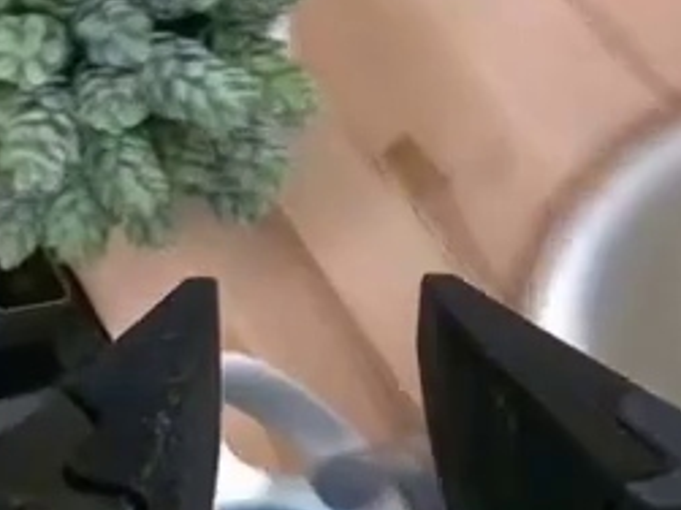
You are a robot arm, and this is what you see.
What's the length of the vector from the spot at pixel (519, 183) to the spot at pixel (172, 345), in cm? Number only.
23.7

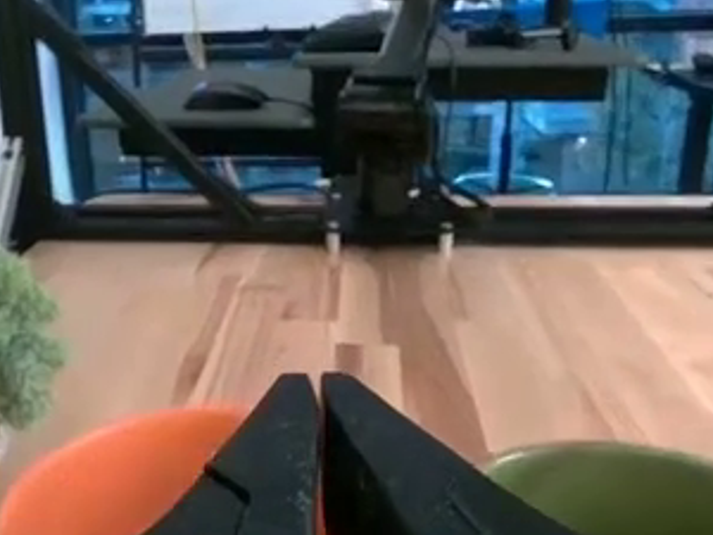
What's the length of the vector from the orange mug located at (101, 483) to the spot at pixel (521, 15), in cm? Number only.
133.5

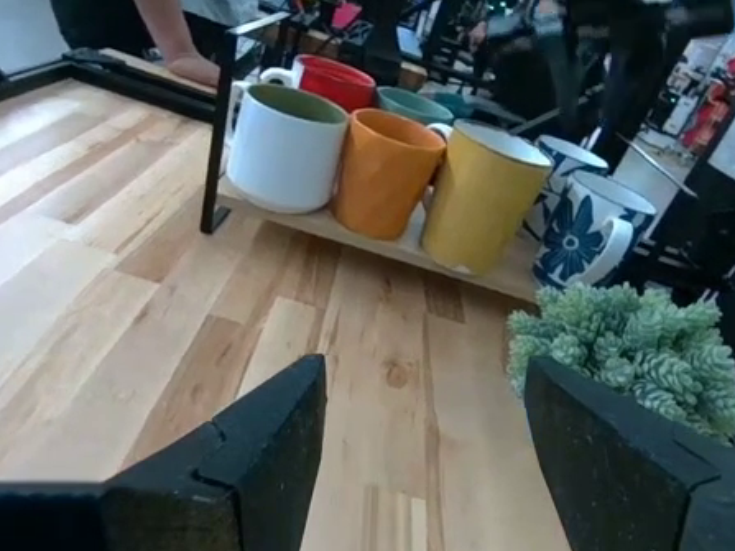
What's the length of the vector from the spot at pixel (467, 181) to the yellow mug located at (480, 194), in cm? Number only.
1.6

